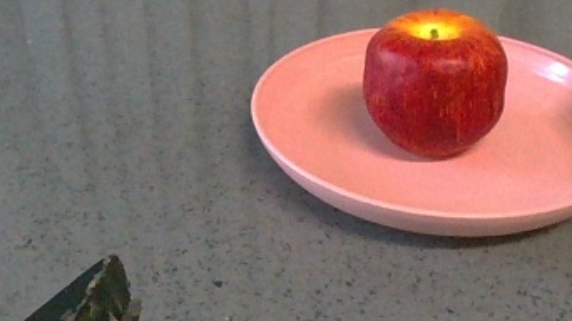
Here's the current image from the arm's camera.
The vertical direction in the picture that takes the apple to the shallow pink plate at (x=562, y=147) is down.
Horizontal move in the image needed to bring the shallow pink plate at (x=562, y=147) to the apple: left.
